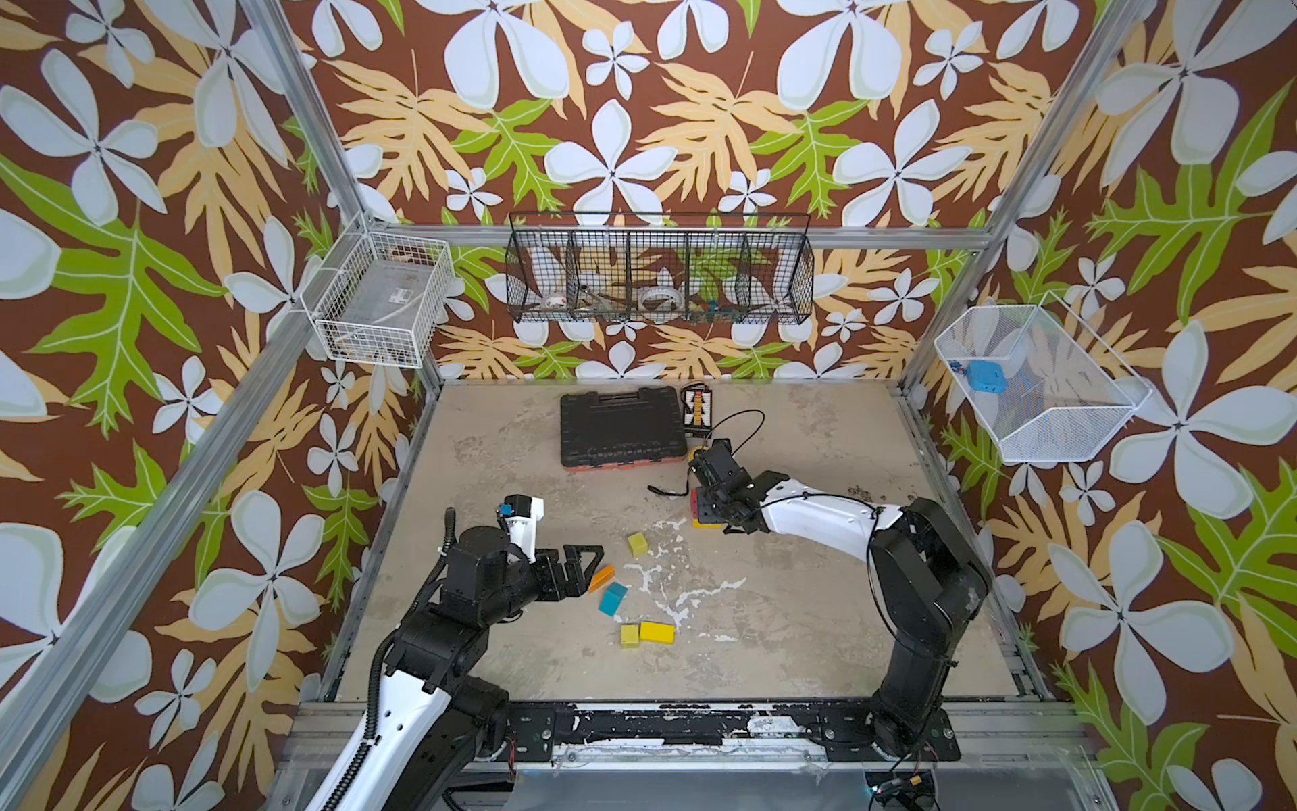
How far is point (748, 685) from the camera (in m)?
0.804
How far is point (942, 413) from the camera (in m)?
1.133
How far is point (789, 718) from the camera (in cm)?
77.5
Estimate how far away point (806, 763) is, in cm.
73.6
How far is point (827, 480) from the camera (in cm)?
104.7
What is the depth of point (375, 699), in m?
0.475
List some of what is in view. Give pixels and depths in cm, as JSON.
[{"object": "yellow rectangular block", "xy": [662, 633], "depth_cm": 84.4}, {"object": "lime cube block", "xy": [638, 542], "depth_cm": 93.2}, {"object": "black base rail", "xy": [516, 728], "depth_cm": 75.5}, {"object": "black tool case", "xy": [642, 427], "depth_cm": 110.1}, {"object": "teal block", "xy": [614, 593], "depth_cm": 87.3}, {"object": "orange bar block", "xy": [603, 576], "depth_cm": 89.1}]
